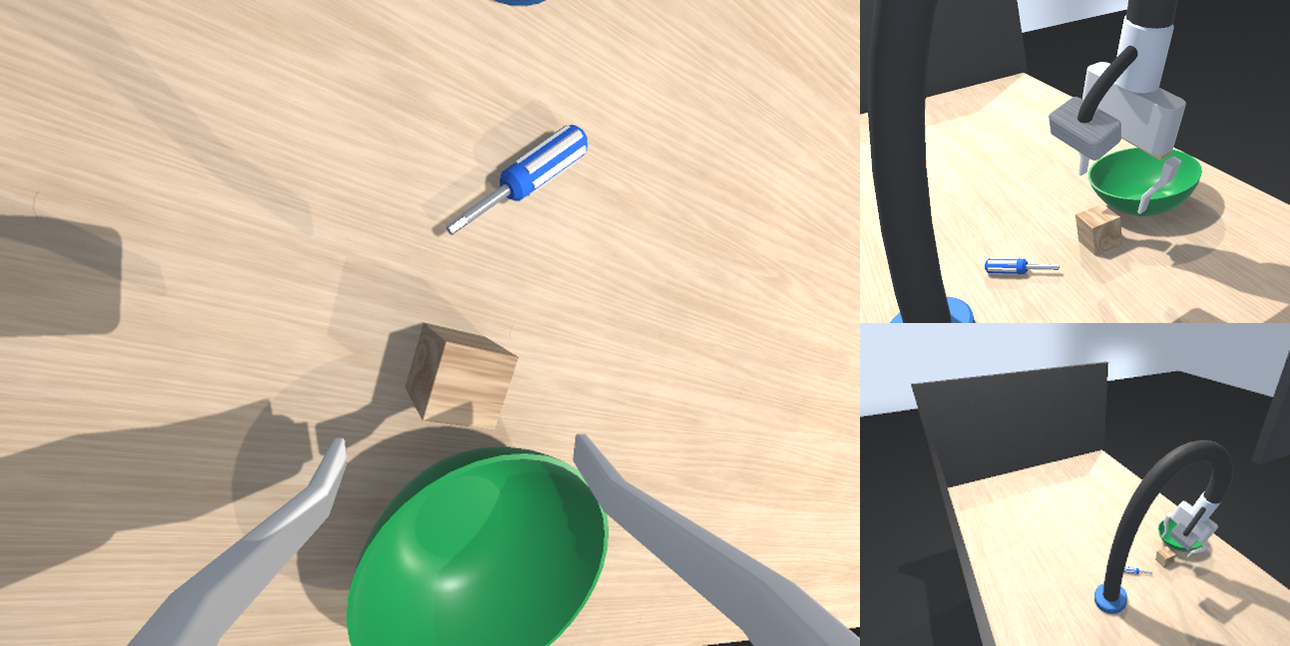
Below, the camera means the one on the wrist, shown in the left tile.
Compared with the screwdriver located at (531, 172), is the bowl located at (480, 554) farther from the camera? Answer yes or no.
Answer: Yes
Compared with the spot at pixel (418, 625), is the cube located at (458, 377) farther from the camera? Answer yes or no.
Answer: No
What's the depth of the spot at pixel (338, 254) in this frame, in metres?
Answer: Maybe 0.176 m.
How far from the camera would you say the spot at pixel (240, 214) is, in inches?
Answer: About 6.3 in from the camera.
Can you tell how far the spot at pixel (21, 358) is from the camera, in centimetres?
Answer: It's roughly 15.0 cm from the lens.
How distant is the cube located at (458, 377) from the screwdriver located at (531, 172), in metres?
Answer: Best guess: 0.109 m.
